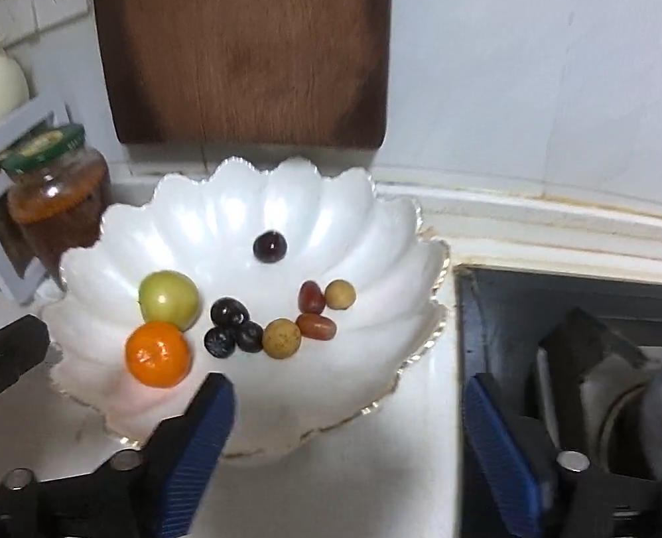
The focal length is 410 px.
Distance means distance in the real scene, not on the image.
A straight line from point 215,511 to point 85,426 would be 12.1 cm long.
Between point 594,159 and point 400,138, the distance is 18.8 cm.
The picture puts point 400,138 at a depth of 35.1 cm.
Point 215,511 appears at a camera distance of 20.3 cm.
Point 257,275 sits 34.6 cm from the camera.
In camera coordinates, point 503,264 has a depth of 35.4 cm.
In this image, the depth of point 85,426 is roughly 24.2 cm.
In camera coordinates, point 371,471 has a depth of 22.2 cm.
